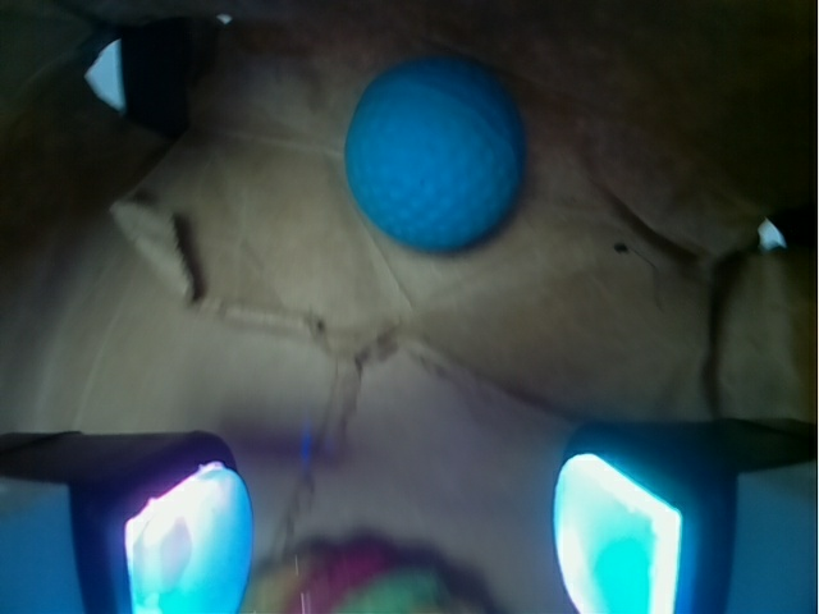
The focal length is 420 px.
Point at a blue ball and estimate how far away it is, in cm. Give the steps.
Location: (437, 143)
Edge pixels: (435, 58), (435, 250)
Apparent size = 250 - 58 = 192 px
Real size ≈ 4.0 cm
Depth = focal length * real size / apparent size = 420 * 4.0 / 192 = 8.8 cm
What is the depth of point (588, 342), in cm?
10.2
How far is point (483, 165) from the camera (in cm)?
8.3
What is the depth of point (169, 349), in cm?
10.4
